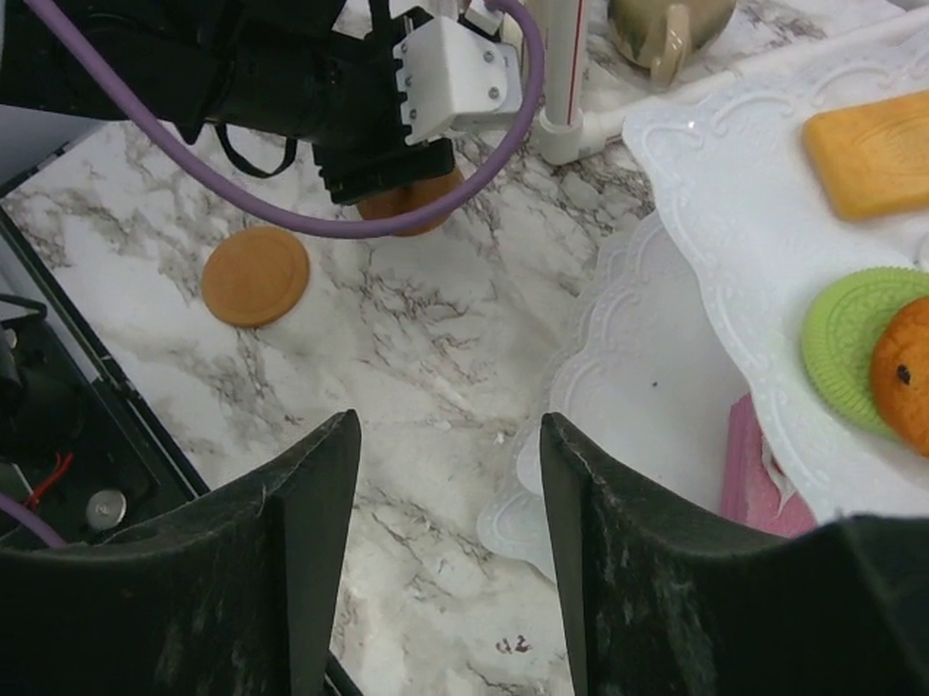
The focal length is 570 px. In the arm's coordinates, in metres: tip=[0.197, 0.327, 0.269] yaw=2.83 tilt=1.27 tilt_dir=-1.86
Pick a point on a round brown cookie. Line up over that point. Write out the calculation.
Round brown cookie: pixel (902, 351)
Where the gripper would land: (495, 526)
Offset right in the image ≈ 0.103 m
Offset up in the image ≈ 0.007 m
Image right, in the arm's axes = (cos(yaw), sin(yaw)) = (cos(2.83), sin(2.83)) = (-0.952, 0.307)
Image up, in the arm's axes = (-sin(yaw), cos(yaw)) = (-0.307, -0.952)
Move = offset right · image right + offset up · image up = 0.103 · (-0.952, 0.307) + 0.007 · (-0.307, -0.952) = (-0.100, 0.025) m
Target = tip + move = (0.197, 0.327) + (-0.100, 0.025) = (0.097, 0.352) m
Length of the move = √((-0.100)² + 0.025²) = 0.103 m
Lined up before the move (within 0.02 m)? 0.103 ≥ 0.02, so no
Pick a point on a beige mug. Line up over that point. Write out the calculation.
Beige mug: pixel (656, 35)
Where the gripper would land: (495, 526)
Offset right in the image ≈ 0.143 m
Offset up in the image ≈ 0.360 m
Image right, in the arm's axes = (cos(yaw), sin(yaw)) = (cos(2.83), sin(2.83)) = (-0.952, 0.307)
Image up, in the arm's axes = (-sin(yaw), cos(yaw)) = (-0.307, -0.952)
Move = offset right · image right + offset up · image up = 0.143 · (-0.952, 0.307) + 0.360 · (-0.307, -0.952) = (-0.247, -0.299) m
Target = tip + move = (0.197, 0.327) + (-0.247, -0.299) = (-0.050, 0.028) m
Length of the move = √((-0.247)² + (-0.299)²) = 0.388 m
Lined up before the move (within 0.02 m)? 0.388 ≥ 0.02, so no
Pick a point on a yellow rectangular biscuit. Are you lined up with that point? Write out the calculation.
Yellow rectangular biscuit: pixel (868, 148)
Where the gripper would land: (495, 526)
Offset right in the image ≈ 0.121 m
Offset up in the image ≈ 0.072 m
Image right, in the arm's axes = (cos(yaw), sin(yaw)) = (cos(2.83), sin(2.83)) = (-0.952, 0.307)
Image up, in the arm's axes = (-sin(yaw), cos(yaw)) = (-0.307, -0.952)
Move = offset right · image right + offset up · image up = 0.121 · (-0.952, 0.307) + 0.072 · (-0.307, -0.952) = (-0.137, -0.031) m
Target = tip + move = (0.197, 0.327) + (-0.137, -0.031) = (0.060, 0.296) m
Length of the move = √((-0.137)² + (-0.031)²) = 0.140 m
Lined up (within 0.02 m)? 0.140 ≥ 0.02, so no
